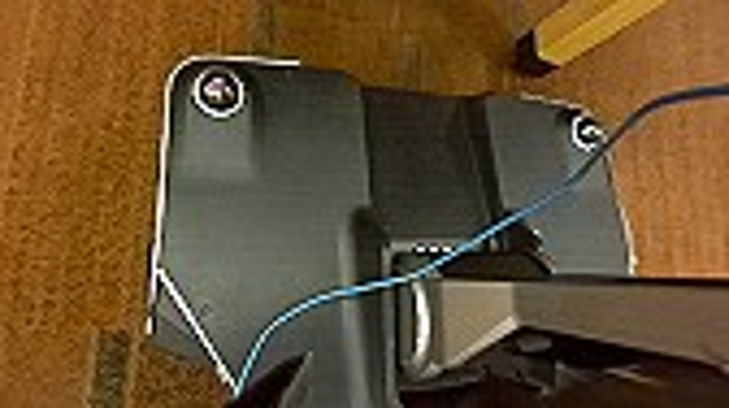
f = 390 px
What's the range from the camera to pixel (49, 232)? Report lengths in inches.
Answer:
24.0 in
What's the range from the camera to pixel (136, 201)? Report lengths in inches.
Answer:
25.7 in
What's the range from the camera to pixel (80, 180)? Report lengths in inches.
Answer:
24.9 in
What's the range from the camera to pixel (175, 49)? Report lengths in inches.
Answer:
27.8 in
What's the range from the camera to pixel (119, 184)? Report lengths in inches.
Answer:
25.5 in
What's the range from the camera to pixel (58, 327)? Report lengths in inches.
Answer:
23.4 in
